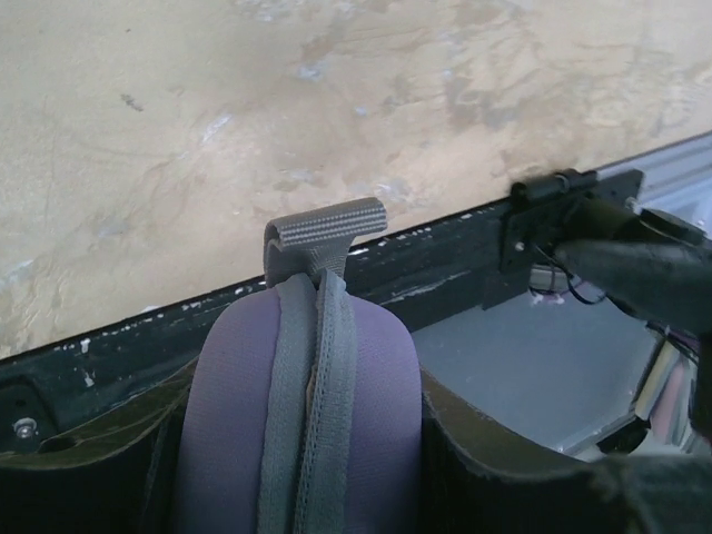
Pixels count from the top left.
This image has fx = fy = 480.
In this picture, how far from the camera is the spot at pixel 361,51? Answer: 0.318 m.
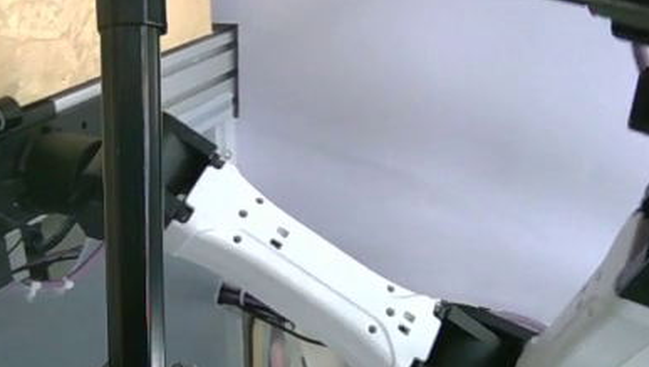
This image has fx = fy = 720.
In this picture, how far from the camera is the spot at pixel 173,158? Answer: 0.455 m.
